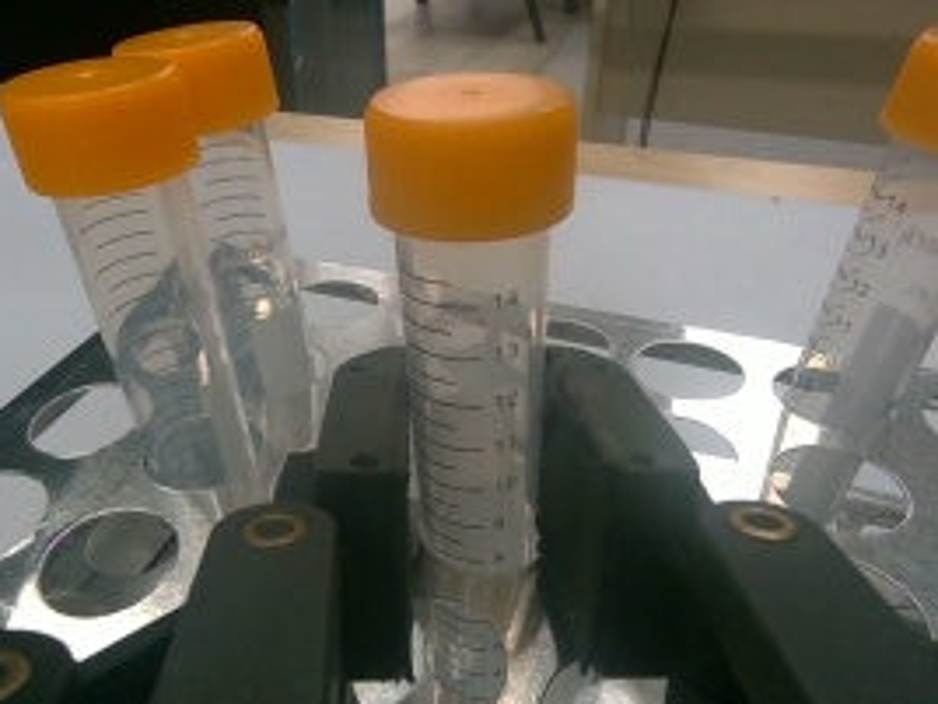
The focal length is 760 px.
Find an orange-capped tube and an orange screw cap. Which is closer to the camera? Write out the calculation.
Orange-capped tube: at (467, 131), depth: about 6.1 cm
Orange screw cap: at (96, 120), depth: about 8.2 cm
Comparison: 6.1 < 8.2
Closer to the camera: orange-capped tube
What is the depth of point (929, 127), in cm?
9.2
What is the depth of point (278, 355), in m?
0.127
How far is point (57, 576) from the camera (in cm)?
10.4
